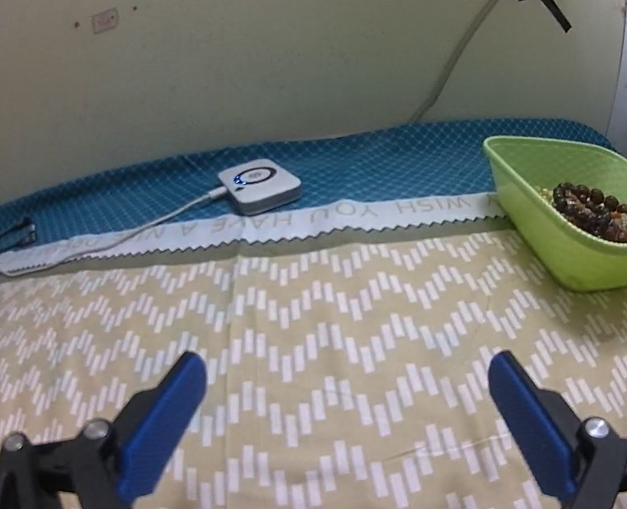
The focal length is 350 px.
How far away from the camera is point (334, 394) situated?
0.497 feet

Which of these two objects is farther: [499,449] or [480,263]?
[480,263]

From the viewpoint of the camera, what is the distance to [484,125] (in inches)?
15.39

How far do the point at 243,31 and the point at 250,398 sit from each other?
34.4 cm

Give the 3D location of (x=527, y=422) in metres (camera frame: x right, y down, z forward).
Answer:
(0.055, 0.044, 0.070)

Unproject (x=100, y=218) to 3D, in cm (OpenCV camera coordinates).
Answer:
(-23.1, -4.0, 32.3)

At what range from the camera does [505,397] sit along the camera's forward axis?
85 millimetres

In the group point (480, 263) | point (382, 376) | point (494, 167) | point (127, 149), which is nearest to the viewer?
point (382, 376)

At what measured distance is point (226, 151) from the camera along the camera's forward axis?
382mm

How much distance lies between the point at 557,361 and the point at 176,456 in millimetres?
196

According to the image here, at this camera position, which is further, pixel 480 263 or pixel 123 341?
pixel 480 263

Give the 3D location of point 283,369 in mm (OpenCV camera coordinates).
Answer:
(-16, 57, 165)

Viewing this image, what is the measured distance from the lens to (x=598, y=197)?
0.787ft

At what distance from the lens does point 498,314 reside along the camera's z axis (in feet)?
0.57

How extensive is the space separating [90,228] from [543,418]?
0.39 meters

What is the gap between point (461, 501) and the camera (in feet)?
0.34

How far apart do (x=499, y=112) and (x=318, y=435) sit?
1.478ft

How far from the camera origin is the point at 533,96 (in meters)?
0.38

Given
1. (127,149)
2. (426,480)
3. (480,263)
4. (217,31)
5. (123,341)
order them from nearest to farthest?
(426,480)
(123,341)
(480,263)
(217,31)
(127,149)

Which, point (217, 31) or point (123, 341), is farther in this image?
point (217, 31)

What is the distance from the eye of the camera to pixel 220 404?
0.15m

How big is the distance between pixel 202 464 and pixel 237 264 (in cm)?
13.5

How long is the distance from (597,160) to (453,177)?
161 mm
